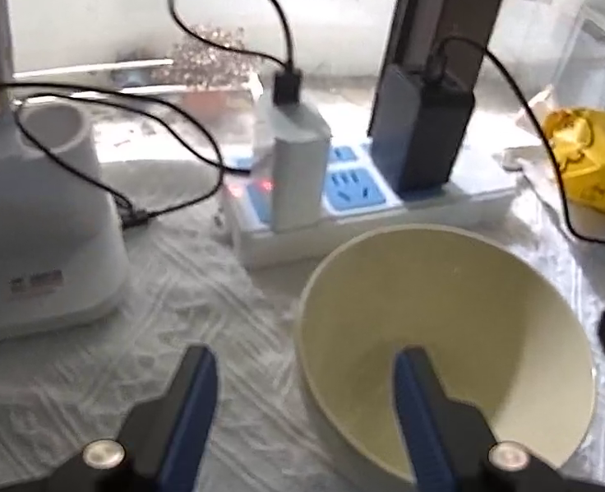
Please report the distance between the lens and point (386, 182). It's 295 millimeters away.
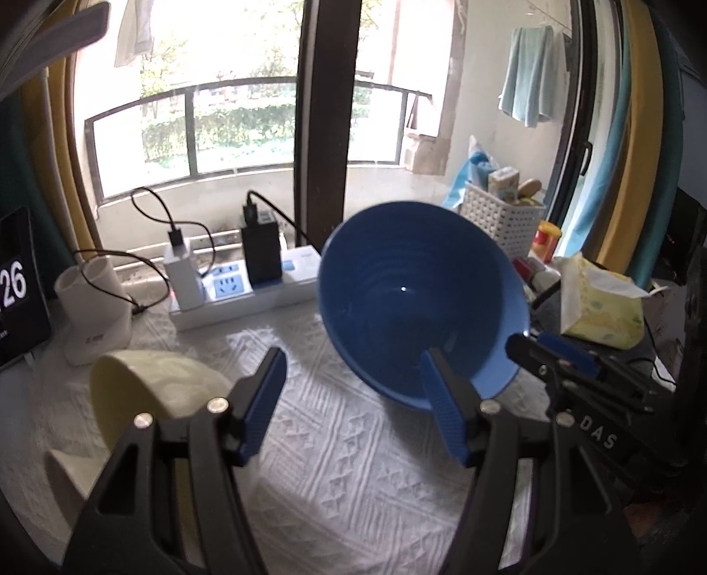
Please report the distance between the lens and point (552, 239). It's 374 millimeters away.
